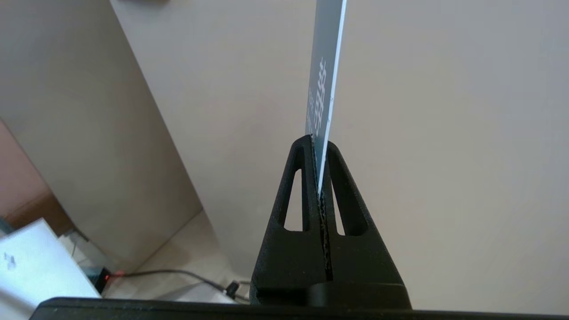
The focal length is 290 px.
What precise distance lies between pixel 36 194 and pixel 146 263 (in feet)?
1.432

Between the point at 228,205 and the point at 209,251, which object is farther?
the point at 209,251

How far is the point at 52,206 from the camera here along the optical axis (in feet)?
2.407

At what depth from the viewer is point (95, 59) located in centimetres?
73.2

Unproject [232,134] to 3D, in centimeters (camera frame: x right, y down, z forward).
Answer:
(-9.5, -4.8, 52.0)

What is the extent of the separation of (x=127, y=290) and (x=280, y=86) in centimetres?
92.1

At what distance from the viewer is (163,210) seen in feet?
3.391

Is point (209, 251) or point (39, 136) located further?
point (209, 251)

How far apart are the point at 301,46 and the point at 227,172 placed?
1.044ft

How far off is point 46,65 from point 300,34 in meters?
0.640

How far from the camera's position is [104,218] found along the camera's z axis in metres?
0.853

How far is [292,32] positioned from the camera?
36.1 centimetres

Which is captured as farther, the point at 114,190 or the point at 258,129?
the point at 114,190

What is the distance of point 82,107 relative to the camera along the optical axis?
2.419 ft

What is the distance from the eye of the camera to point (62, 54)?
0.670 m

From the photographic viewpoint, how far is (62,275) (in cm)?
23.1

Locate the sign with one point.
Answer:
(326, 66)

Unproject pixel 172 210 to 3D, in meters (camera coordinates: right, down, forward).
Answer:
(-0.420, 0.186, 1.068)
